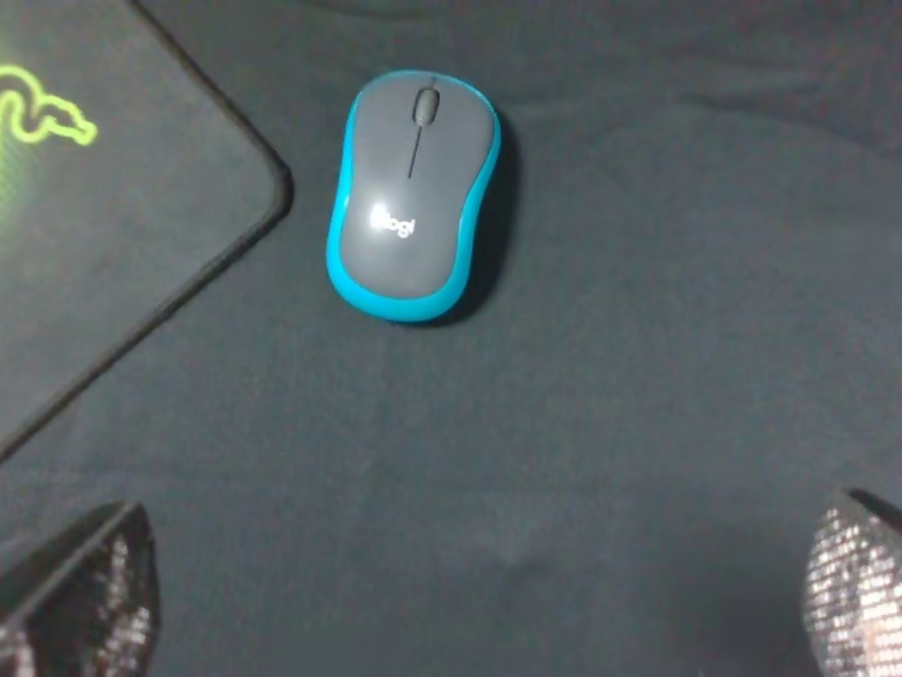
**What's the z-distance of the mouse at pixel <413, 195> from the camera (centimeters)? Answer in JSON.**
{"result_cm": 30.7}

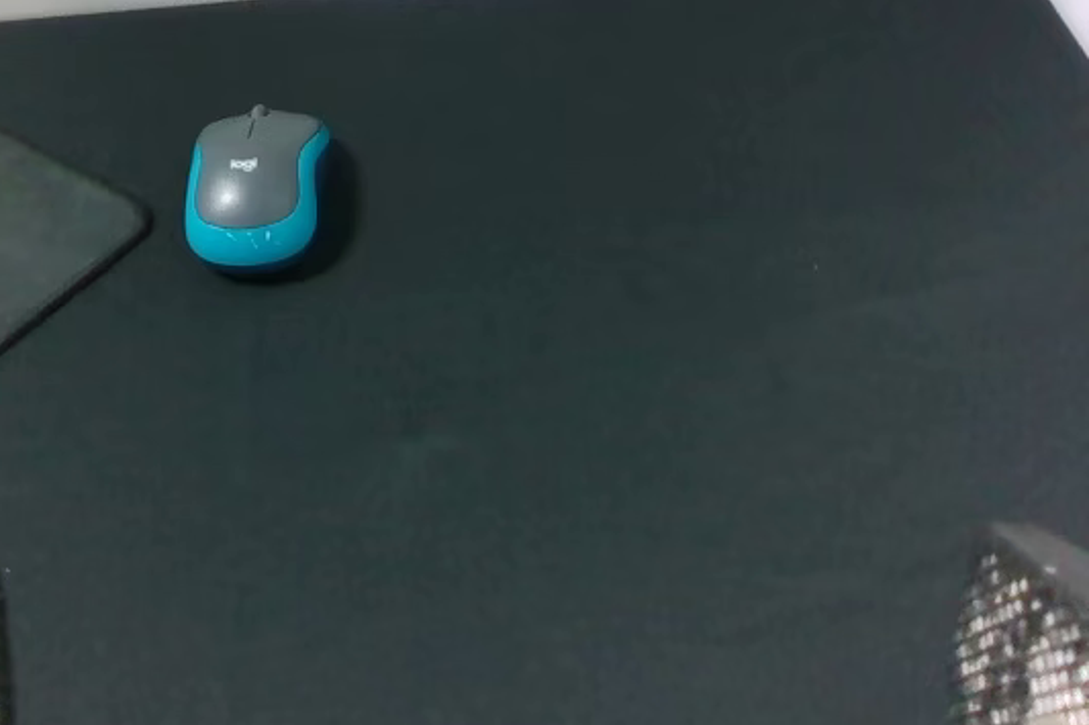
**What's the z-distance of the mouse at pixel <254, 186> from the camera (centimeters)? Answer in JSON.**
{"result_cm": 49.6}

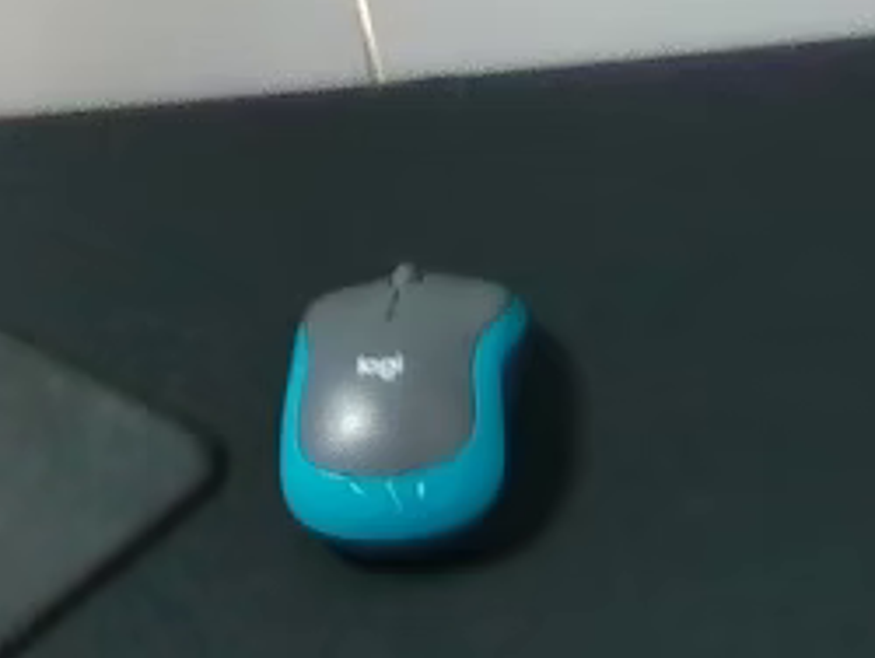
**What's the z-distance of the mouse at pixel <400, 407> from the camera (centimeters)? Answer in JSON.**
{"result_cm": 49.7}

